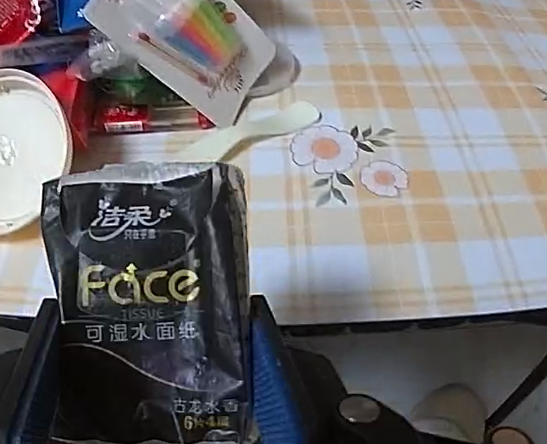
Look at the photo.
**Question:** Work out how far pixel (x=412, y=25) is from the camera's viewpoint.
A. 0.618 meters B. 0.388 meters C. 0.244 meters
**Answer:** B

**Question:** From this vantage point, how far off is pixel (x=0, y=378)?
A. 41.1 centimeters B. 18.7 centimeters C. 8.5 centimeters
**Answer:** C

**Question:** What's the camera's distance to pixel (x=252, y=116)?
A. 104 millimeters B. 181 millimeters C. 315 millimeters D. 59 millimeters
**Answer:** C

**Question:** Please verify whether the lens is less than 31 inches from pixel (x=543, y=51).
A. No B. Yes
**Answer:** B

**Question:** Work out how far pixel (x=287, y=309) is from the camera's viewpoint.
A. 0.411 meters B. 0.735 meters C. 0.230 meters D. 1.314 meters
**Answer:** C

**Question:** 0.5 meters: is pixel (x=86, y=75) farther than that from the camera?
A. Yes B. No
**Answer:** B

